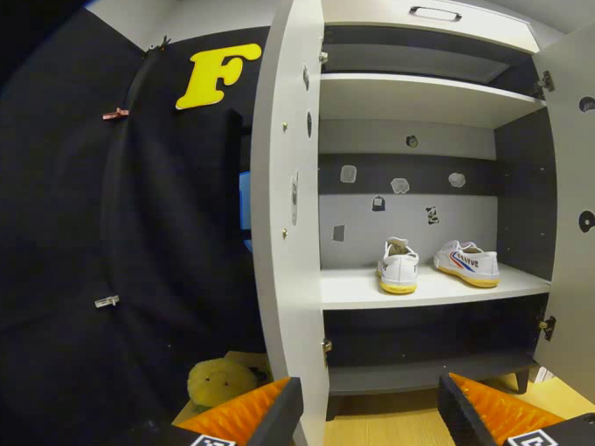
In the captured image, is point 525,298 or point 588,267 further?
point 525,298

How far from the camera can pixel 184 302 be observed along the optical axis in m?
0.857

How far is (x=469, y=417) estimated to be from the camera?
0.233 feet

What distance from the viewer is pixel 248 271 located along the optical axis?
2.747 feet

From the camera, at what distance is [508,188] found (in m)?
0.577

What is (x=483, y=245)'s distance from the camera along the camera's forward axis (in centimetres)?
64.1

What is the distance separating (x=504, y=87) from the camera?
0.516 meters

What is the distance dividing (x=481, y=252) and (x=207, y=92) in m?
0.992

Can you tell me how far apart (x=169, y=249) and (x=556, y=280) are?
105.2cm

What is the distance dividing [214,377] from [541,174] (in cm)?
89.3

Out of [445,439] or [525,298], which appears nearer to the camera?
[445,439]

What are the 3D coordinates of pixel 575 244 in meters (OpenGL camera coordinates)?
(0.484, -0.028, -0.310)

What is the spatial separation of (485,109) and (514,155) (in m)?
0.163

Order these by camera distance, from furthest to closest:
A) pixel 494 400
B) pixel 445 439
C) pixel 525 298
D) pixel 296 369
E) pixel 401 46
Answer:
1. pixel 401 46
2. pixel 525 298
3. pixel 445 439
4. pixel 296 369
5. pixel 494 400

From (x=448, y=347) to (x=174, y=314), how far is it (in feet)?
2.802

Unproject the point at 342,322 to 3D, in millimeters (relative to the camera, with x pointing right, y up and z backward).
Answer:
(113, -307, -708)

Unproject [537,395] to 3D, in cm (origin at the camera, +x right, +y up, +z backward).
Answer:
(52.6, -45.1, -33.5)

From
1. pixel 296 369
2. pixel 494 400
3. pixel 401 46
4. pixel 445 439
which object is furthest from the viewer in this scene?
pixel 401 46

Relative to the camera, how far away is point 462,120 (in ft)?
2.005

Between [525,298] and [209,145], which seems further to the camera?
[209,145]

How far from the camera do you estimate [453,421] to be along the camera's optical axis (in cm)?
8.2

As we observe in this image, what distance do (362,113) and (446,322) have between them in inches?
26.97

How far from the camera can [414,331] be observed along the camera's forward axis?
0.623 m
